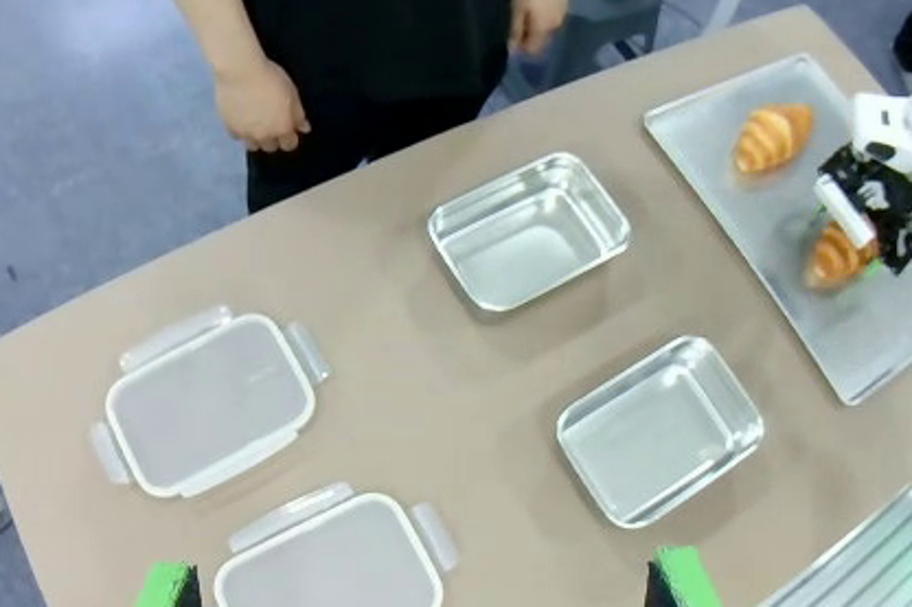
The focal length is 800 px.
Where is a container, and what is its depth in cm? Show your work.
Position in the image: (660, 430)
Edges: (584, 482), (737, 383)
Span in the image = sqrt((737 - 584)**2 + (482 - 383)**2) = 182 px
Physical span ~ 17.6 cm
Depth = focal length * physical span / span in the image = 800 * 17.6 / 182 = 77.4 cm
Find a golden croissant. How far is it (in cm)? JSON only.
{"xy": [779, 130], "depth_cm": 84.2}
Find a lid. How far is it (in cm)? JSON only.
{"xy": [340, 583], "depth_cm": 69.1}
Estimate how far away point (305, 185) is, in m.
1.059
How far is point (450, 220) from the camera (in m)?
0.789
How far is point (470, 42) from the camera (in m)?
0.855
